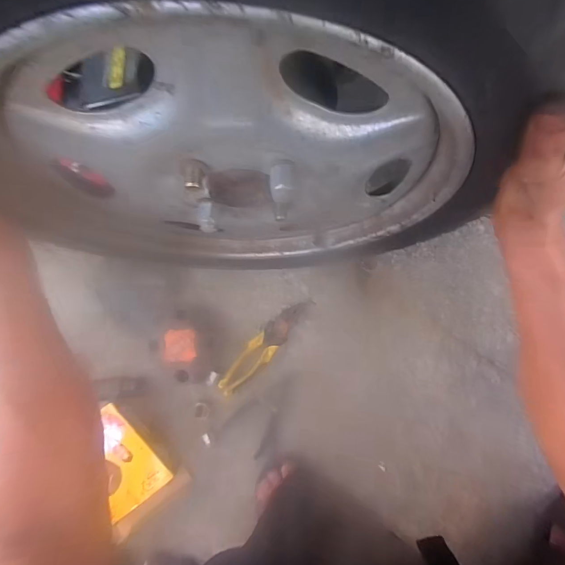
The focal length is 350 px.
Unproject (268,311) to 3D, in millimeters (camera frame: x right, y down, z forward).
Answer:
(-22, 52, 622)

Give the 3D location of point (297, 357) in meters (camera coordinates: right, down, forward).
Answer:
(0.028, 0.128, 0.600)

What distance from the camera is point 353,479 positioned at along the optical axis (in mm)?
549

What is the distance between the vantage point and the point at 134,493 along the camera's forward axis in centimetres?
57.6

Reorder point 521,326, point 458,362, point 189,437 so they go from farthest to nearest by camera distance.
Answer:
point 189,437 → point 458,362 → point 521,326

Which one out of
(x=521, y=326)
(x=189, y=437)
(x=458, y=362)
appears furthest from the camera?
(x=189, y=437)

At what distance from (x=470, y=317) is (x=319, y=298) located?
0.243 metres

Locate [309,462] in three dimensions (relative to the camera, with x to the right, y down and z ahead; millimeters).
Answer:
(45, 294, 566)

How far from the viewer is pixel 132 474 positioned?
0.578 meters

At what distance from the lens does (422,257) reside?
56.2cm

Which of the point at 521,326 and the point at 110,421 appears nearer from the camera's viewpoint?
the point at 521,326

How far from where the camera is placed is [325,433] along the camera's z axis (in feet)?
1.889

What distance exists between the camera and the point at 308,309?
1.987ft

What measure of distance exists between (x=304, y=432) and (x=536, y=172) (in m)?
0.501

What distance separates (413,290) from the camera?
0.569 meters

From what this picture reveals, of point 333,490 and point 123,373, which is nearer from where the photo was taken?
point 333,490

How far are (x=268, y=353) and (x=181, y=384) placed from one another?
16.2 centimetres

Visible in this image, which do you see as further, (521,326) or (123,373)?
(123,373)

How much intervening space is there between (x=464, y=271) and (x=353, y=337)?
208 millimetres

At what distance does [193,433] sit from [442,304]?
471mm

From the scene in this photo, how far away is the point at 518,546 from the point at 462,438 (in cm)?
14.5

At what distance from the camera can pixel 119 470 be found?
0.580 metres

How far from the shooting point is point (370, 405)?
57.4 centimetres
